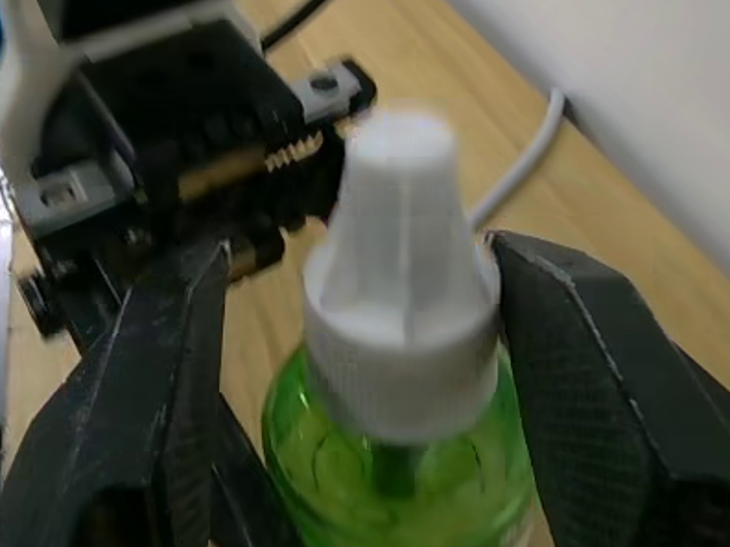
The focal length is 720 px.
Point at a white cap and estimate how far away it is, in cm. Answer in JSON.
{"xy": [399, 279], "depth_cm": 8.7}
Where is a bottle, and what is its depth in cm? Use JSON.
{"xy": [395, 448], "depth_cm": 10.1}
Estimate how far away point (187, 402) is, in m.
0.068
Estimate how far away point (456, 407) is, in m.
0.098
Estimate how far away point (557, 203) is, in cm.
29.8
